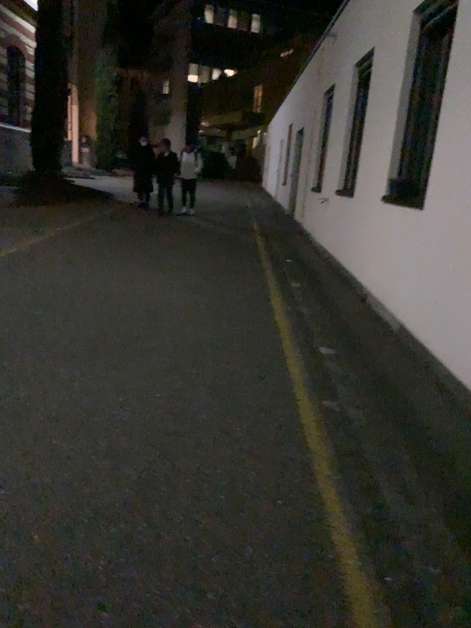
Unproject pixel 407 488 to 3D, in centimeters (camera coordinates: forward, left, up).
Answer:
(235, -78, -81)

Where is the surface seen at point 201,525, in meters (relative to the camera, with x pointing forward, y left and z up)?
(2.04, 0.13, -0.85)

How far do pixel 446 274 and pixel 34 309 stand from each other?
323 cm

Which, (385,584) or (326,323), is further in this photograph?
(326,323)

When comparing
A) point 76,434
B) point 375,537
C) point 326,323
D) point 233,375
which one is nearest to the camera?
point 375,537

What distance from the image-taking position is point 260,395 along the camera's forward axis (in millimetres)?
3234

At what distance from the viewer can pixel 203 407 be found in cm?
301

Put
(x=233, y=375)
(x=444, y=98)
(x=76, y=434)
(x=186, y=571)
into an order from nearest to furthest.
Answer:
(x=186, y=571) → (x=76, y=434) → (x=233, y=375) → (x=444, y=98)

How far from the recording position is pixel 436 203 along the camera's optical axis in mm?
3895

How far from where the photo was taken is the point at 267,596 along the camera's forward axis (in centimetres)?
173

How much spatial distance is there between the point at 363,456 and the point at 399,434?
0.31 m

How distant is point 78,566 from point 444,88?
3.89 m

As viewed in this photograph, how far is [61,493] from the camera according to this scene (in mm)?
2135

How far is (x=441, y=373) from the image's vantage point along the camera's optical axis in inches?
140

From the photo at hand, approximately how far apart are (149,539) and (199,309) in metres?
3.00

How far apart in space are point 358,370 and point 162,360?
1375mm

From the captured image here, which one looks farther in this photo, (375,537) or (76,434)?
(76,434)

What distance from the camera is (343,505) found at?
7.37ft

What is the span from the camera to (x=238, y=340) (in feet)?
13.5

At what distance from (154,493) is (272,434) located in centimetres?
80

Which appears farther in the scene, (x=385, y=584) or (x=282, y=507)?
(x=282, y=507)

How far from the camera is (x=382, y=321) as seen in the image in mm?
4766

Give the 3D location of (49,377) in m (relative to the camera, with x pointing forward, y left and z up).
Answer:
(3.17, 1.12, -0.43)
